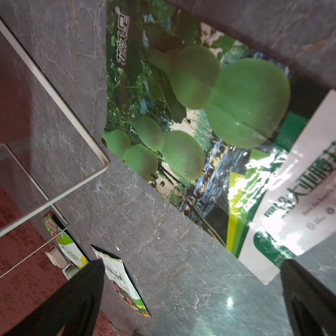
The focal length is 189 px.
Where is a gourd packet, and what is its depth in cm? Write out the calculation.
Pixel: (214, 117)
Edges: (198, 225), (285, 65)
Size in pixels = √((285 - 198)² + (225 - 65)²) = 182 px
Physical size ≈ 11.1 cm
Distance = focal length · physical size / size in pixels = 189 · 11.1 / 182 = 11.5 cm
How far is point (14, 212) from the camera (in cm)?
67.1
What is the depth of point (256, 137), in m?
0.104
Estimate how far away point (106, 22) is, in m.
0.123
